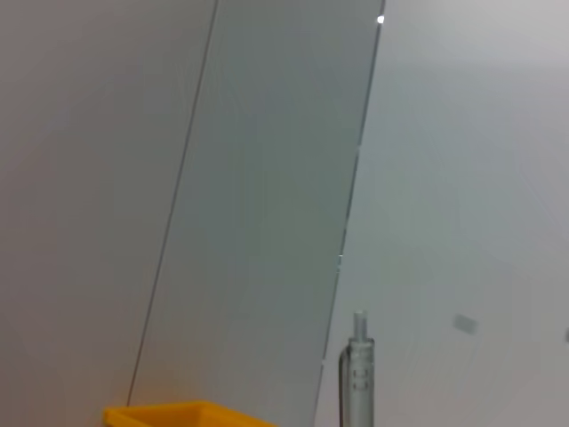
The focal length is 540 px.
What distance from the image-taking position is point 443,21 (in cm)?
89.0

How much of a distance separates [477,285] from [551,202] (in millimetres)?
153

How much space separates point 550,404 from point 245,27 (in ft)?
2.015

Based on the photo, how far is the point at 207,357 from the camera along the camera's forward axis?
2.084 feet

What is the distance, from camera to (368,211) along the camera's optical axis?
0.869 m

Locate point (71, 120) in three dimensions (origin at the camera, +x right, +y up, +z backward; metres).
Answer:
(-0.171, 0.079, -0.452)

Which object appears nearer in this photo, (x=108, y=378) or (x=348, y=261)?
(x=108, y=378)

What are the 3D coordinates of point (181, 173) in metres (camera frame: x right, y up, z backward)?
(-0.102, 0.045, -0.574)

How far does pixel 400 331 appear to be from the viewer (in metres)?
0.807

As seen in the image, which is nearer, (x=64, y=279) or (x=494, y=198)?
(x=64, y=279)

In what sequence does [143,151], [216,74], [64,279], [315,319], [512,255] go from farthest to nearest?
[315,319]
[512,255]
[216,74]
[143,151]
[64,279]

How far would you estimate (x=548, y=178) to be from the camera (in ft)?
2.529

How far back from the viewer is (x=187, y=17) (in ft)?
1.822

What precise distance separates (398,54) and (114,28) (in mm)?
559

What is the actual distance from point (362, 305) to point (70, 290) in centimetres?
49.1

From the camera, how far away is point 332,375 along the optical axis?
0.841 m

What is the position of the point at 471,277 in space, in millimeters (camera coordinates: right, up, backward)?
(277, -88, -782)

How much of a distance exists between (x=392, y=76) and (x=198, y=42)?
433 mm

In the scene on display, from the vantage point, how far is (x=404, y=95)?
0.888 metres

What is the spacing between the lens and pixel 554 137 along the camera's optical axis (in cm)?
78.1

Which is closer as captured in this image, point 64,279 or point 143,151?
point 64,279

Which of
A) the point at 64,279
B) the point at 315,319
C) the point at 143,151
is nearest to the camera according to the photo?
the point at 64,279

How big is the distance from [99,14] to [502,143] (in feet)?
1.957
